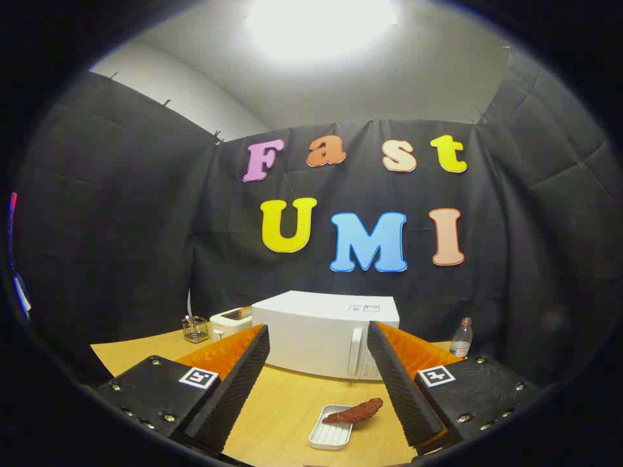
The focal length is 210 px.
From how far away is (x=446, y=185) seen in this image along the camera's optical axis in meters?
0.864

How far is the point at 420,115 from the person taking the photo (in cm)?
198.3

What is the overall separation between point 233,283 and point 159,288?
445 millimetres

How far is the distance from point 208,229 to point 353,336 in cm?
107.8

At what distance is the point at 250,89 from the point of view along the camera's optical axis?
1864 millimetres

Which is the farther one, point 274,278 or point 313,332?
point 274,278

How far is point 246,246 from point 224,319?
1.815 feet

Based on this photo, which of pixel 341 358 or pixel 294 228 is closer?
pixel 341 358

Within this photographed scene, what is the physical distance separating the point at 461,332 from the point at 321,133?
129.7 cm

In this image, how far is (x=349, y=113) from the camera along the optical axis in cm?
223.5

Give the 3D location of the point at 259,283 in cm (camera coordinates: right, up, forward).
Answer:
(-27.2, -29.2, 105.0)

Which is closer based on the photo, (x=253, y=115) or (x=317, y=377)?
(x=317, y=377)

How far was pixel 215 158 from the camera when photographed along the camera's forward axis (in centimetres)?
132.0

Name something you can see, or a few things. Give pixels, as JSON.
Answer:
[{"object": "wooden table", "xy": [281, 414]}]

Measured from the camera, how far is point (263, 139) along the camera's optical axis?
4.204 feet

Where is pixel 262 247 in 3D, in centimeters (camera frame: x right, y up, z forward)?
(-25.6, -8.2, 108.5)

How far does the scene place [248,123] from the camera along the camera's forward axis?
89.58 inches

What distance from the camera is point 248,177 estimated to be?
1.220 meters
